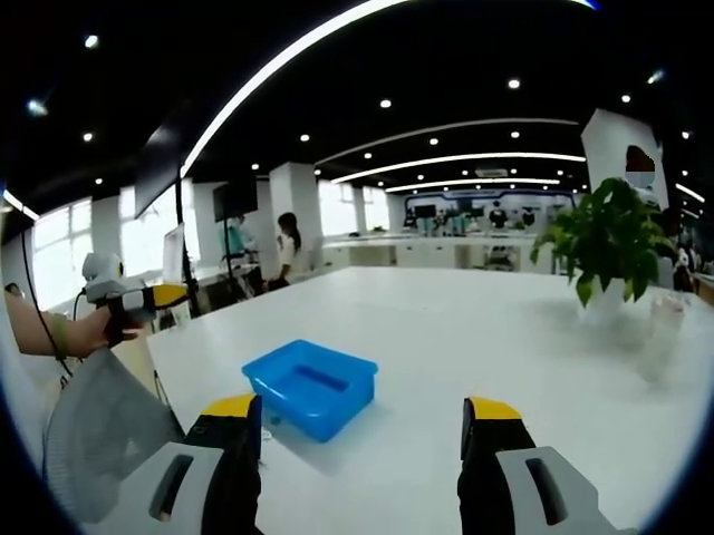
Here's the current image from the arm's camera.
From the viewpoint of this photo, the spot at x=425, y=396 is 0.30 m away.
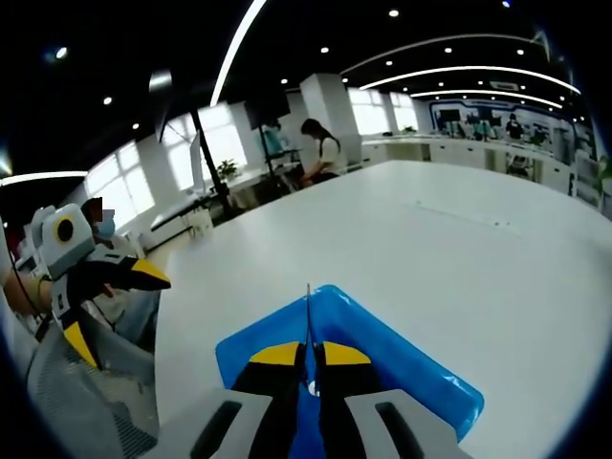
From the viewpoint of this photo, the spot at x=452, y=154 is 1.78 m away.
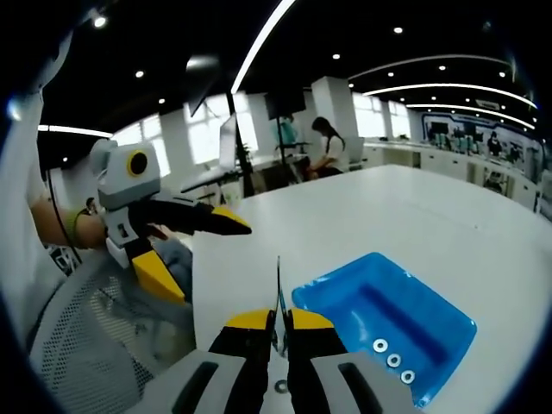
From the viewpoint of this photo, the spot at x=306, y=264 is 0.29 m away.
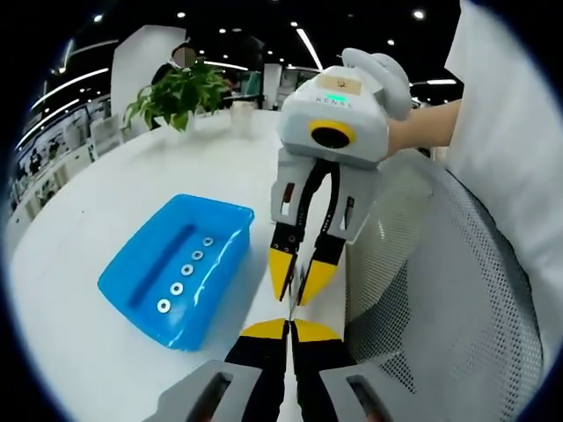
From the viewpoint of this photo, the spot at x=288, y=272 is 0.15 m away.
